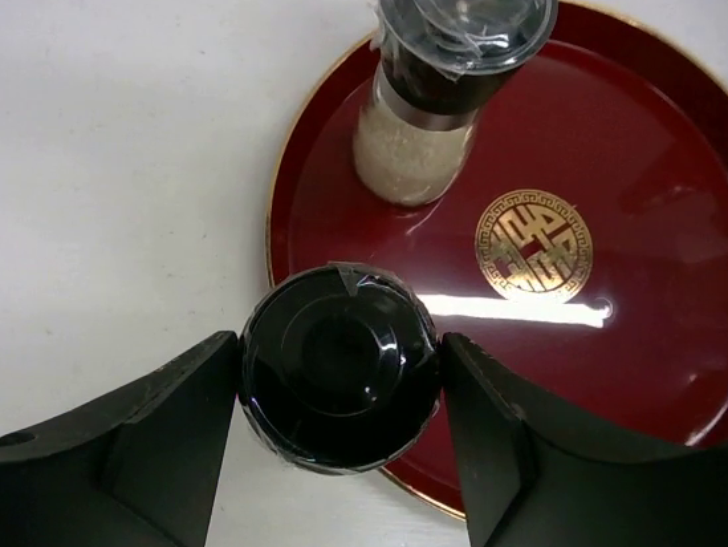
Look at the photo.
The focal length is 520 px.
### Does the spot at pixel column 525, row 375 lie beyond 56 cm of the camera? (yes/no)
no

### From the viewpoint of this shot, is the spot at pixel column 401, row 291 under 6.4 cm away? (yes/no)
no

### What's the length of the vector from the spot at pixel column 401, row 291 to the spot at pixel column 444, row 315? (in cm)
14.8 cm

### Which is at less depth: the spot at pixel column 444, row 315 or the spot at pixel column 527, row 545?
the spot at pixel column 527, row 545

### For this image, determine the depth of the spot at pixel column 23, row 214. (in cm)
27.7 cm

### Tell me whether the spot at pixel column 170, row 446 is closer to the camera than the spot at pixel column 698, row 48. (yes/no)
yes

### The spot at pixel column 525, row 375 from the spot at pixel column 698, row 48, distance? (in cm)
25.4 cm

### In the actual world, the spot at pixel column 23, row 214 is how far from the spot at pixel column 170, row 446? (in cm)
24.4 cm

